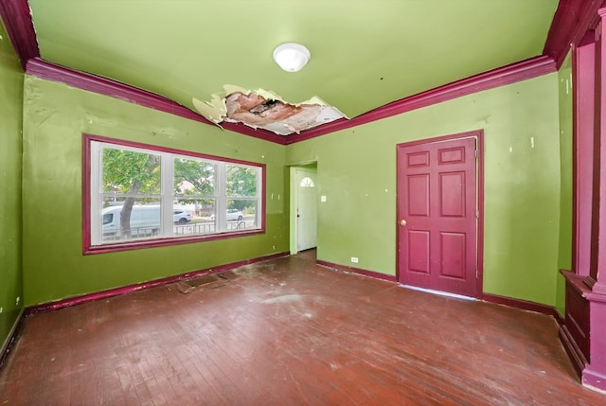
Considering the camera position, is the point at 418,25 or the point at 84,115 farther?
the point at 84,115

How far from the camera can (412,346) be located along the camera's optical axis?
6.40 feet

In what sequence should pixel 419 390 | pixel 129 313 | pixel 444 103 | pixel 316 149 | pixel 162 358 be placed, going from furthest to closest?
pixel 316 149
pixel 444 103
pixel 129 313
pixel 162 358
pixel 419 390

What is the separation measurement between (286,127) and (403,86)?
7.26 ft

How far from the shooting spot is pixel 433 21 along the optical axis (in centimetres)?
189

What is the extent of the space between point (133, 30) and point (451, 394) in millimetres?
3607

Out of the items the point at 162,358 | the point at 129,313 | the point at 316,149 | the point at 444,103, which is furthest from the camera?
the point at 316,149

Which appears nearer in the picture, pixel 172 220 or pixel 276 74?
pixel 276 74

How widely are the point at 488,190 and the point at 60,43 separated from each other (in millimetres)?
4745

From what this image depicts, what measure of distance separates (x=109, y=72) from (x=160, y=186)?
151 centimetres

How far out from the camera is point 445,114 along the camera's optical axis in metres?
3.11

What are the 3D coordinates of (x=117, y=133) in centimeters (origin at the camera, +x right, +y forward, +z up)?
(-244, 306, 91)

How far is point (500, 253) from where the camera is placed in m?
2.73

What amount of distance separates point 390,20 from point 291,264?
393 cm

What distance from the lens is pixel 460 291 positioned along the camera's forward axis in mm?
2977

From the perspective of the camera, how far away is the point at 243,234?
4512 millimetres

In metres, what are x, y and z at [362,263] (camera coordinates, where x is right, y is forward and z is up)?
(1.00, 3.93, -1.03)

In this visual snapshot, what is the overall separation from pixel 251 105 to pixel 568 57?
3455 millimetres

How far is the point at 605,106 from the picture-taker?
150cm

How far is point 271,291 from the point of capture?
3205 mm

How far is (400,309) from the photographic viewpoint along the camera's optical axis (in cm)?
264

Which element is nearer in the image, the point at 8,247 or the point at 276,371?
the point at 276,371

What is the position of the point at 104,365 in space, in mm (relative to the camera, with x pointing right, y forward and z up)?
(-1475, 1729, -1211)
